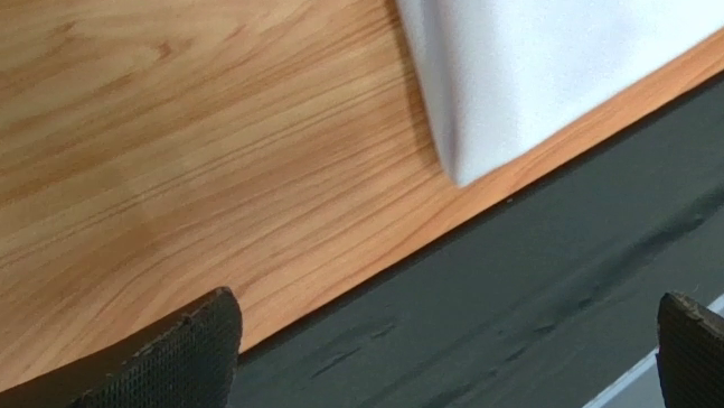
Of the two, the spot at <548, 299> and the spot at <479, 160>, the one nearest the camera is the spot at <479, 160>.
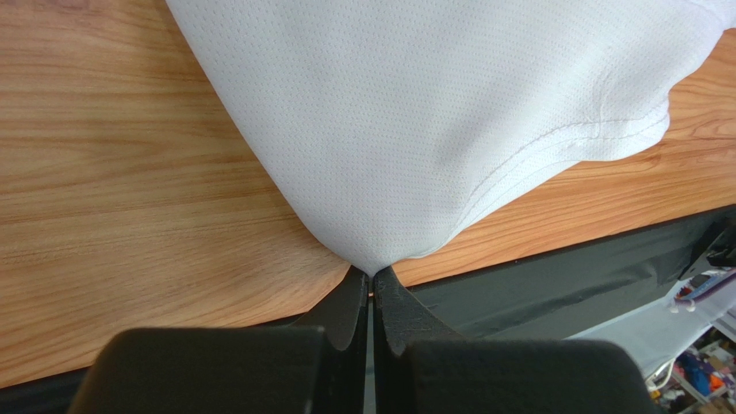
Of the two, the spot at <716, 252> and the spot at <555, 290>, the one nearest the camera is the spot at <555, 290>.
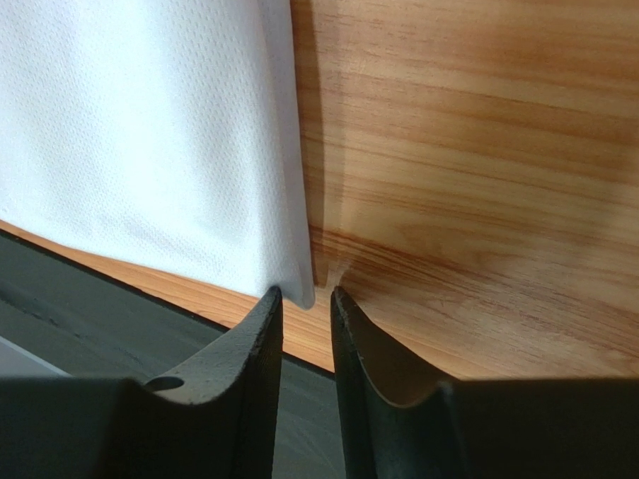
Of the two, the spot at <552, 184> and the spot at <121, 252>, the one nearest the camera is the spot at <552, 184>.
